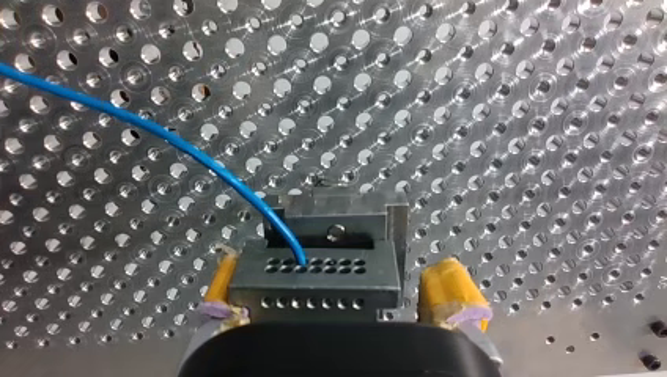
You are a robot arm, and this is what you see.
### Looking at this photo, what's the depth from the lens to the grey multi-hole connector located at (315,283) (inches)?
Maybe 4.9 inches.

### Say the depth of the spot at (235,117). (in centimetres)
Looks like 24.1 centimetres.

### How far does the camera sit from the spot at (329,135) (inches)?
Roughly 9.7 inches from the viewpoint.

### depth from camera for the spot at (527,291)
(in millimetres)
Its depth is about 297 millimetres.

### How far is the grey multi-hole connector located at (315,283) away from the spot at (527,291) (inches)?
Around 8.5 inches.

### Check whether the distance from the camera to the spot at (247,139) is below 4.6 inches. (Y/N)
N

